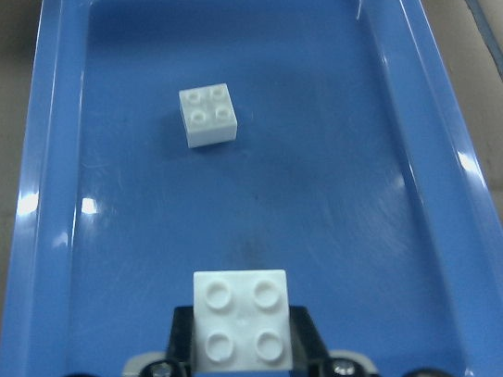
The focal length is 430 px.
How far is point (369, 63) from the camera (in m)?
0.318
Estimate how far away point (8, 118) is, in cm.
29.3
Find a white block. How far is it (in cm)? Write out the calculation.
Position in the image: (242, 334)
Edges: (241, 271), (244, 370)
Size in the image = √((244 − 241)² + (370 − 271)²) = 99 px
Actual size ≈ 3.2 cm
Distance from the camera = focal length × actual size ÷ size in the image = 430 × 3.2 ÷ 99 = 13.9 cm
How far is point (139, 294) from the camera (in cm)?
24.5
